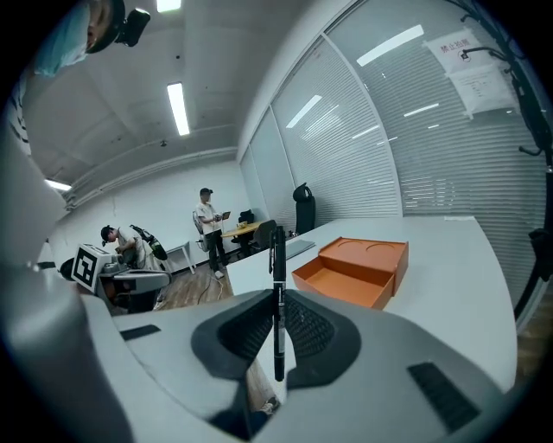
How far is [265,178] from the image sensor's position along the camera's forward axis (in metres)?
2.265

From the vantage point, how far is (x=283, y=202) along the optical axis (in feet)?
6.470

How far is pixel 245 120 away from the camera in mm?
2193

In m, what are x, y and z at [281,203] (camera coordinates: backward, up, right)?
(-2.051, 0.317, 0.048)

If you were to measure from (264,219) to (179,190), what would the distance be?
2484 mm

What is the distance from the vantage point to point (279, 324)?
0.099 m

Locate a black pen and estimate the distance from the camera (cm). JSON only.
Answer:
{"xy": [276, 260], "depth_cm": 11.5}

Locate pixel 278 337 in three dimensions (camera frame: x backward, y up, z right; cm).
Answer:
(-9.6, -10.3, 0.0)

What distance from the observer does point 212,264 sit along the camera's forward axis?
96.85 inches

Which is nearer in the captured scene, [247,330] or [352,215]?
[247,330]

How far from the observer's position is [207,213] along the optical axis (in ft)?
8.285

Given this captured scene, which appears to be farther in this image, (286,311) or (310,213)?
(310,213)

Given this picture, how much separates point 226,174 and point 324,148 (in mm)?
3106

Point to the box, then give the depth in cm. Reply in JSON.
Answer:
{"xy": [354, 269], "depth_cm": 31.7}

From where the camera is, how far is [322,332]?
6.1 cm

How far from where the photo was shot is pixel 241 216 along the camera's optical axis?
3.483 m

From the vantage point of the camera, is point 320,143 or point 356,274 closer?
point 356,274

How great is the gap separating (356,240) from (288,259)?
1.037 ft

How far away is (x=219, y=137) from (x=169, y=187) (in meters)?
1.934
